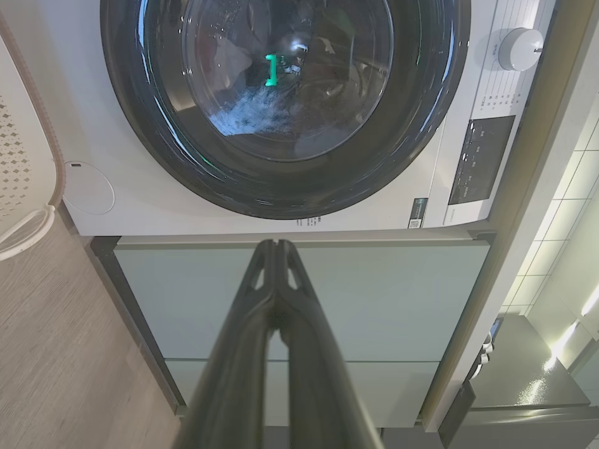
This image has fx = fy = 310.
Taking depth into account, the door and the control dial are 39.4 centimeters apart.
Measured across, the control dial comes to 6.1 centimeters.
Looking through the camera, the control dial is about 42.9 centimeters away.
